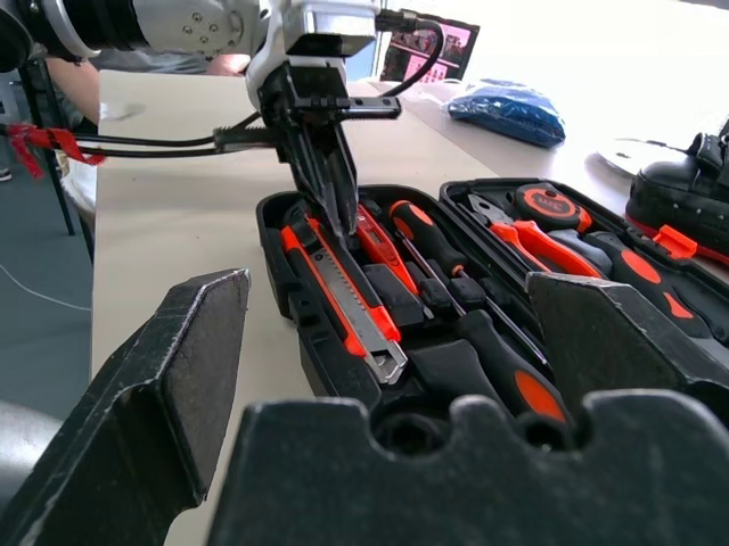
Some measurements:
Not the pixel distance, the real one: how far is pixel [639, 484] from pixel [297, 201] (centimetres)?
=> Estimated: 28.5 cm.
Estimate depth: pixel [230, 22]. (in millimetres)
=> 288 mm or so.
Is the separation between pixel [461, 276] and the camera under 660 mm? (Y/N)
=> Y.
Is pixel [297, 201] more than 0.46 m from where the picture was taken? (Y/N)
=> N.
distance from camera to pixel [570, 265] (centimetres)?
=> The depth is 30.0 cm.
